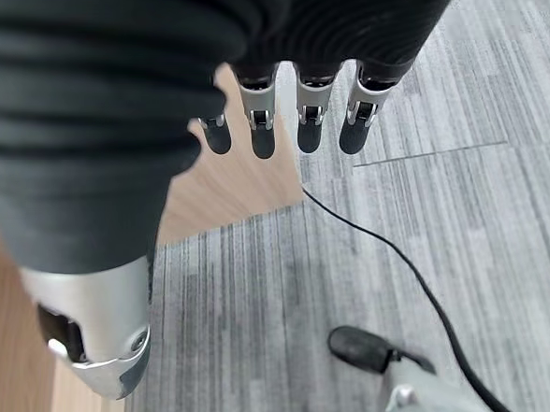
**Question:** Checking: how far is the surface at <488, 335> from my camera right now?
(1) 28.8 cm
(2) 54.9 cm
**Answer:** 2

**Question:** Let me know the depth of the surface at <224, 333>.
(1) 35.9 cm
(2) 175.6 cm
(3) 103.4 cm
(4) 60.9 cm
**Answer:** 4

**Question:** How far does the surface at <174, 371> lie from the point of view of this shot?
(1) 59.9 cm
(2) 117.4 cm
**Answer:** 1

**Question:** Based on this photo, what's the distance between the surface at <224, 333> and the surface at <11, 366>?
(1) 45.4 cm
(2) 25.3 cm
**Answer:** 1

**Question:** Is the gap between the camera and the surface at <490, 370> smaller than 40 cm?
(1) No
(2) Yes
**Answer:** 1

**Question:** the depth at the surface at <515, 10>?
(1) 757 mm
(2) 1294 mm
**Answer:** 1

